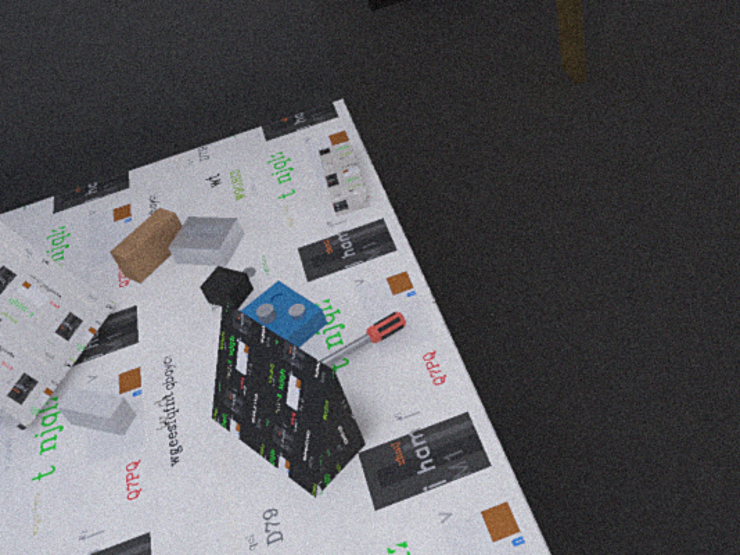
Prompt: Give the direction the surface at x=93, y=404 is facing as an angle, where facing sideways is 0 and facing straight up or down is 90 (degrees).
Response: 90°.

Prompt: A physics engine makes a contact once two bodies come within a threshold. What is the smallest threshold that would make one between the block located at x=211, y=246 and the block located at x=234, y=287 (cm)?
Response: 2.8 centimetres.

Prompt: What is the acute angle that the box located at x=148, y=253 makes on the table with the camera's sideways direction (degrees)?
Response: 54°.

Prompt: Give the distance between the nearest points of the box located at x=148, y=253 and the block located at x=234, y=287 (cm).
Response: 10.3 centimetres.

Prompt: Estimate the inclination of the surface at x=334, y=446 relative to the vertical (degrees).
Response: 0°.

